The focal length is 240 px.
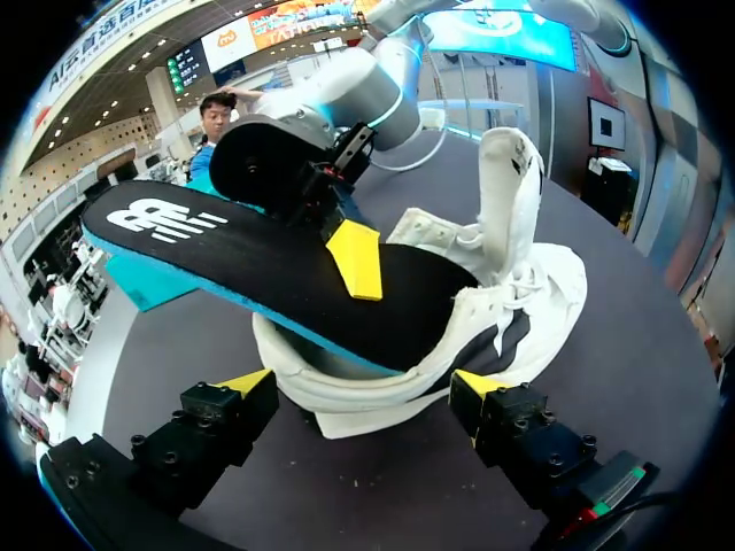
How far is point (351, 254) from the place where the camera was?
121 millimetres

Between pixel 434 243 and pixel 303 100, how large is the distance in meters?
0.218

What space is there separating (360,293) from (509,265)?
82mm

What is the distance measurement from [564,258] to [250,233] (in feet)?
0.781

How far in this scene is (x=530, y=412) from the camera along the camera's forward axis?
2.13 inches

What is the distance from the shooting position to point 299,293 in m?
0.097

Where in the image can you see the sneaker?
(504, 311)

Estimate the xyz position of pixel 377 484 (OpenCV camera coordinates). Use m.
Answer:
(0.009, 0.149, 0.131)

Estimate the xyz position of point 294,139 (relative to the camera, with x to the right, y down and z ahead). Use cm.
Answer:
(-4.9, -9.8, 14.3)

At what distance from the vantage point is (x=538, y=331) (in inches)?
5.49

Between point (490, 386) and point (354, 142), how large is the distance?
0.530 feet

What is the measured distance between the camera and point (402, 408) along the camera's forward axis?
0.158m

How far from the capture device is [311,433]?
17.0 centimetres

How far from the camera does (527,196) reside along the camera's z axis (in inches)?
3.43

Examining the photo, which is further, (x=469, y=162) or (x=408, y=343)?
(x=469, y=162)

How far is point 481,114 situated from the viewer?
8.329 feet

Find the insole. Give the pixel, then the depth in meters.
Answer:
(231, 253), 0.085 meters

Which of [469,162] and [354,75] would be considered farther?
[469,162]

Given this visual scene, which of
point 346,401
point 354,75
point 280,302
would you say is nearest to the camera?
point 280,302
